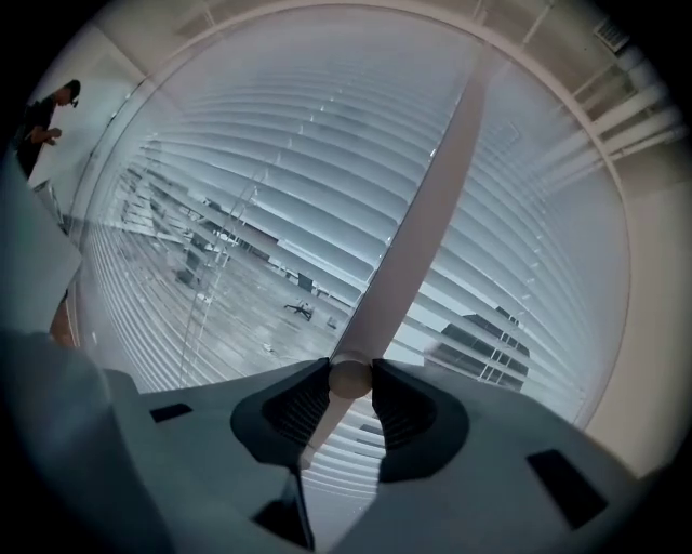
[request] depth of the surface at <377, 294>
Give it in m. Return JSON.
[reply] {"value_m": 0.110}
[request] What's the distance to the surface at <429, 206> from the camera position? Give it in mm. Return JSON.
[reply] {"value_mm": 113}
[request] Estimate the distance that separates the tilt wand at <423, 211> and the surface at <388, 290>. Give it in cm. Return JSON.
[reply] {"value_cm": 6.6}
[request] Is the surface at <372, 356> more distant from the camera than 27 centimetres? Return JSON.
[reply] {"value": false}
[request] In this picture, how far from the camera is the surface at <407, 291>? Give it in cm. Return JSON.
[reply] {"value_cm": 10.9}
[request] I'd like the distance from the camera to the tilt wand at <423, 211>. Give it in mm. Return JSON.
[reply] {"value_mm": 113}
